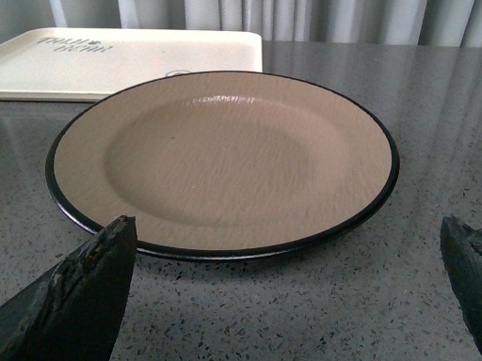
the tan plate at pixel (232, 164) fingertip range: 17.3 centimeters
